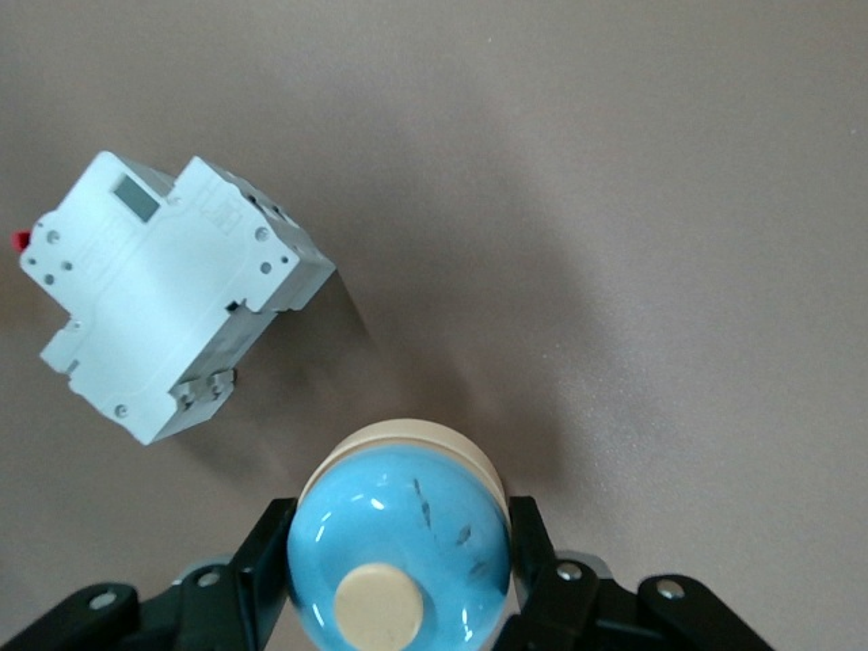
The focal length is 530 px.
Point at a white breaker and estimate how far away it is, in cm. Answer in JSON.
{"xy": [164, 290], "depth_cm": 14.8}
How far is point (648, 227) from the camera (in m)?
0.168
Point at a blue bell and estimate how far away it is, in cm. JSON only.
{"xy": [396, 549], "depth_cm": 12.0}
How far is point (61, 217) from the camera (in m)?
0.151
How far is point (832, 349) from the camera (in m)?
0.164
